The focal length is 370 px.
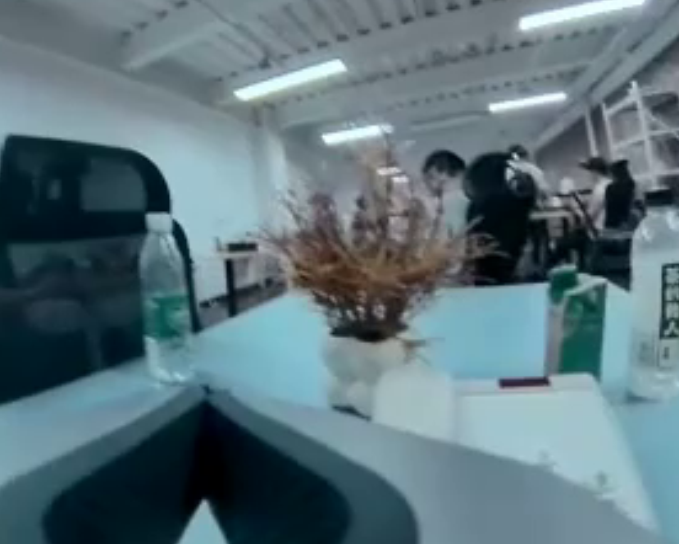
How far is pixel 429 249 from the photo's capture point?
352 millimetres

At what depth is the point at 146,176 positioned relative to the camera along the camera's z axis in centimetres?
60.4

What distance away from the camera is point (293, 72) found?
11.850ft

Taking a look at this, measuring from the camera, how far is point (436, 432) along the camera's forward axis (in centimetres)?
24.6

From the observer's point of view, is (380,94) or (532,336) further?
(380,94)

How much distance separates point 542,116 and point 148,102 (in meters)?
5.383

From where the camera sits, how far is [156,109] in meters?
3.342

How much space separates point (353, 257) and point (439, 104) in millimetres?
5495

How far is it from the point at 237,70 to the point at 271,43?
0.729 m

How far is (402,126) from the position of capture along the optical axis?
523.1 cm

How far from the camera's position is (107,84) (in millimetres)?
2733

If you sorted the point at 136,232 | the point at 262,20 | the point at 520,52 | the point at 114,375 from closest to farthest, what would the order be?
the point at 114,375, the point at 136,232, the point at 262,20, the point at 520,52

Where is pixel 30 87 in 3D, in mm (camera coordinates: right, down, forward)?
(-2399, -1441, 2016)

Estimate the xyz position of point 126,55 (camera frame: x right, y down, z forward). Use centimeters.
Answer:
(-197.8, -211.0, 279.1)

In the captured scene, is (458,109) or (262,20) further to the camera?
(458,109)

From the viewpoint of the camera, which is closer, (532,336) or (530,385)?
(530,385)

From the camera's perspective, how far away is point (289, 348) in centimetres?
62.5

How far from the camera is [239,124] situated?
15.444ft

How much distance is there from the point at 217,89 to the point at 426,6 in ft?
8.598

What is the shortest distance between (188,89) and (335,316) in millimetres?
4383

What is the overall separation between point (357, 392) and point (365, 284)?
0.363 ft

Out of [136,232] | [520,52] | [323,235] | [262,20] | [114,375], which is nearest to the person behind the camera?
[323,235]

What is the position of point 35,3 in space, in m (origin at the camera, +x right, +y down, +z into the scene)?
(-2.399, -2.222, 1.854)
